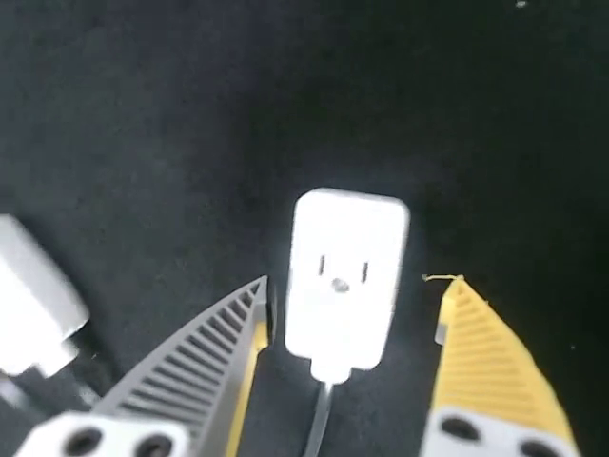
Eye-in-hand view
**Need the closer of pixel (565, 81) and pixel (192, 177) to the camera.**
pixel (565, 81)

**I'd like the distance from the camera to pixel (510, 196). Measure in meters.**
0.130

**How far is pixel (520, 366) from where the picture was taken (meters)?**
0.090

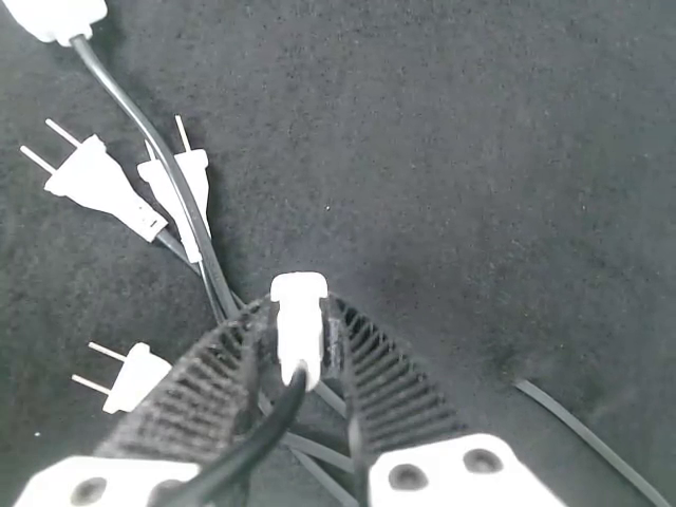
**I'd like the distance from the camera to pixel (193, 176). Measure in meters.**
0.171

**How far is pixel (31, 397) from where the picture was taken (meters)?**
0.171

